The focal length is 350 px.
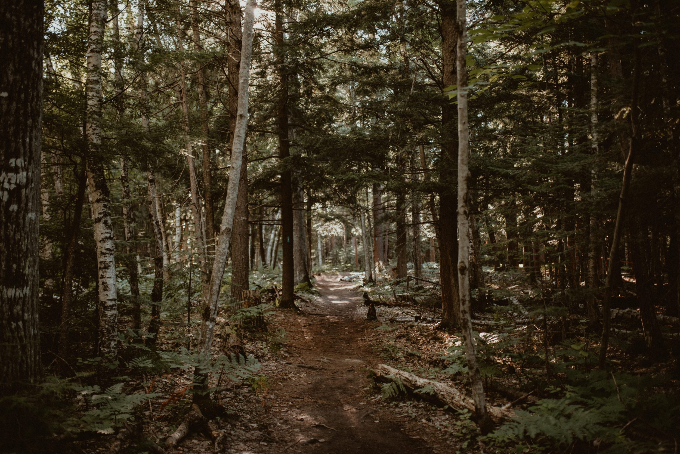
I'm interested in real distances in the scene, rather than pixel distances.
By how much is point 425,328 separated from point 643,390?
6927 mm

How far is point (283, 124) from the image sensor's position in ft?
44.9

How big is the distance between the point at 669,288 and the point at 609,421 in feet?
9.78

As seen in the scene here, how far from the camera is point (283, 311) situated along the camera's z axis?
44.8 ft

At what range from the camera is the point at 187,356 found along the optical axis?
5156 mm

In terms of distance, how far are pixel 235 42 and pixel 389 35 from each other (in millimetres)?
4356

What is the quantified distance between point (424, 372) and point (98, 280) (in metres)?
6.51

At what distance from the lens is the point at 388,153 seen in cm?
1125

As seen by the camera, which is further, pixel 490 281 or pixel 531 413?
pixel 490 281

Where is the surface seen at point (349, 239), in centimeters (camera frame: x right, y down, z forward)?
(178, 229, 6241)

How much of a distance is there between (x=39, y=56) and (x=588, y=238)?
780 centimetres

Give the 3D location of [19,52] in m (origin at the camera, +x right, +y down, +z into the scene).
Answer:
(-3.18, -1.73, 3.46)

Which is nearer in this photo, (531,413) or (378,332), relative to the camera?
(531,413)

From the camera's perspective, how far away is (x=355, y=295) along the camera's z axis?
2138 cm

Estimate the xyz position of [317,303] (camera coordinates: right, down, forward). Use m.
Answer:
(-1.14, 3.84, 17.55)

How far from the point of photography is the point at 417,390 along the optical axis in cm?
574

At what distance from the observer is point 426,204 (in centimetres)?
1234

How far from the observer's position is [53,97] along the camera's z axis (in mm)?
5480

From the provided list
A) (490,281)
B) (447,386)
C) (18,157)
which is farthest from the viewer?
(490,281)

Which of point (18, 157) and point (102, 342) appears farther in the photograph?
point (102, 342)

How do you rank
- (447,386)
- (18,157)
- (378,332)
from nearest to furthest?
1. (18,157)
2. (447,386)
3. (378,332)

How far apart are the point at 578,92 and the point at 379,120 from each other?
5.42 m

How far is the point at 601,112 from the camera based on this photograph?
6203mm
